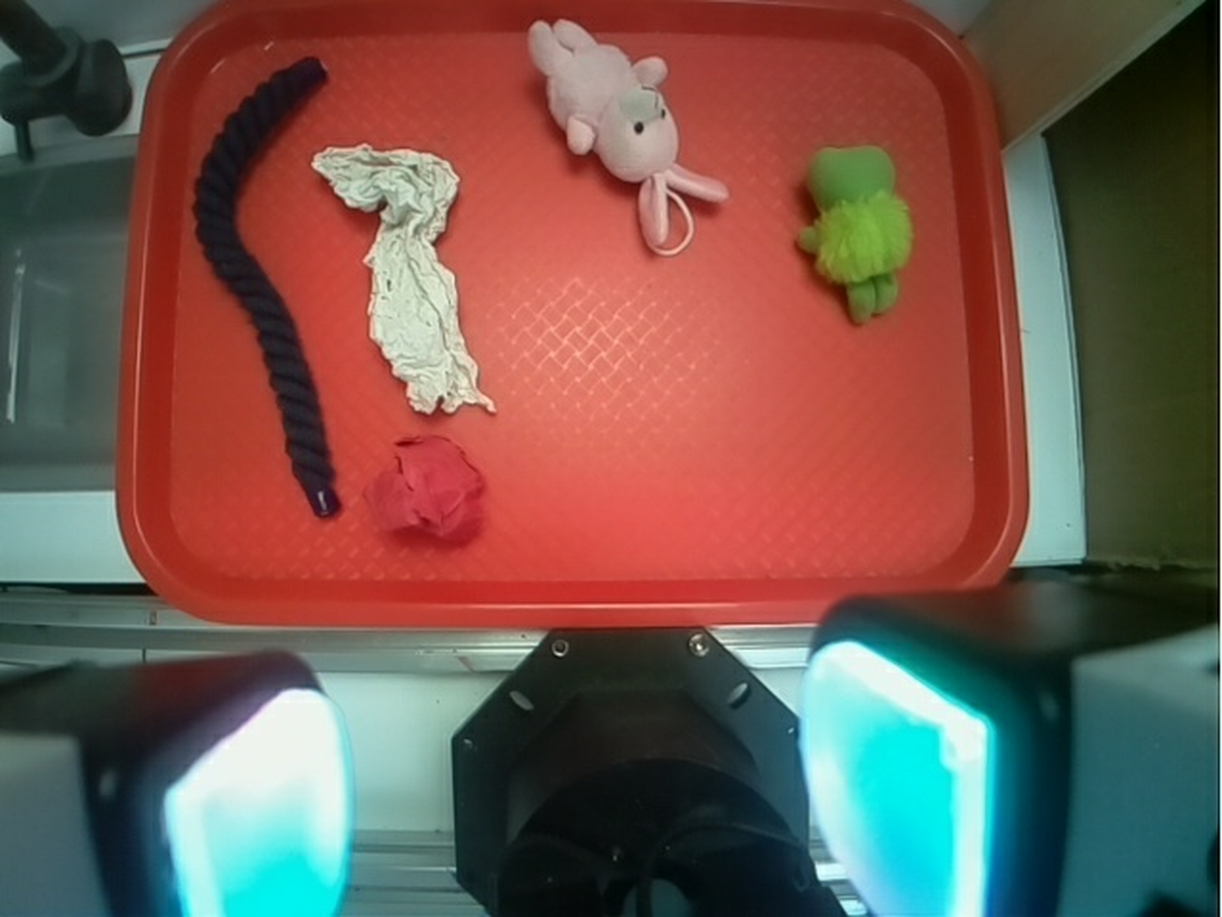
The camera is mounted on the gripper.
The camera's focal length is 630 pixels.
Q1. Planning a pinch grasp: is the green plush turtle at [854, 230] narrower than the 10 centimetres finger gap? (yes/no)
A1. Yes.

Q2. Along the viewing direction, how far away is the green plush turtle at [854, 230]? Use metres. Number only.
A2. 0.259

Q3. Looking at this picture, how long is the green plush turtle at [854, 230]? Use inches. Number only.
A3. 2.9

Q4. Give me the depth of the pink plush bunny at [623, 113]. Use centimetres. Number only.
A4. 25.6

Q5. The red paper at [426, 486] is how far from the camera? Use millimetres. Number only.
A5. 237

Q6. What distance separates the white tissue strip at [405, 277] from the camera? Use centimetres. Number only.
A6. 26.8

